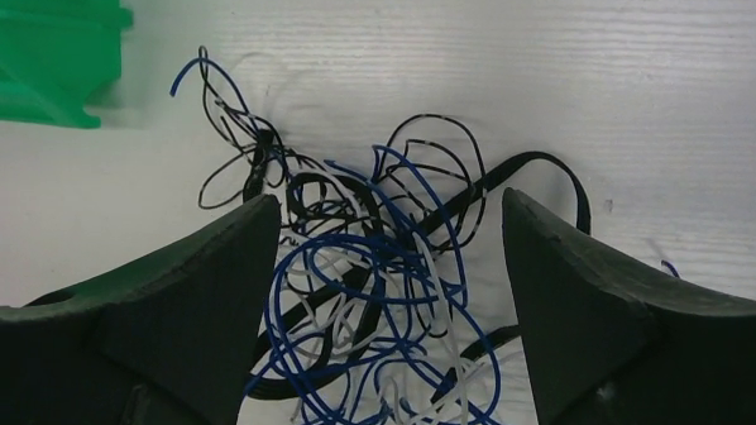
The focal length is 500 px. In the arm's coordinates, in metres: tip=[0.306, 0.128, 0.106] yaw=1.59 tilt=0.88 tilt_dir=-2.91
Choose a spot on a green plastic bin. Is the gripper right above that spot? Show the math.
Green plastic bin: pixel (63, 18)
Spot straight below the gripper: (441, 176)
Gap right in the image ~ -0.159 m
Gap up in the image ~ 0.073 m
Image right, in the arm's axes = (cos(yaw), sin(yaw)) = (cos(1.59), sin(1.59)) = (-0.019, 1.000)
Image up, in the arm's axes = (-sin(yaw), cos(yaw)) = (-1.000, -0.019)
Move = gap right * image right + gap up * image up = -0.159 * (-0.019, 1.000) + 0.073 * (-1.000, -0.019) = (-0.070, -0.160) m
Target = tip + move = (0.306, 0.128) + (-0.070, -0.160) = (0.236, -0.032) m
Distance to move = sqrt((-0.070)**2 + (-0.160)**2) = 0.175 m
Lined up (within 0.02 m)? 0.175 >= 0.02, so no
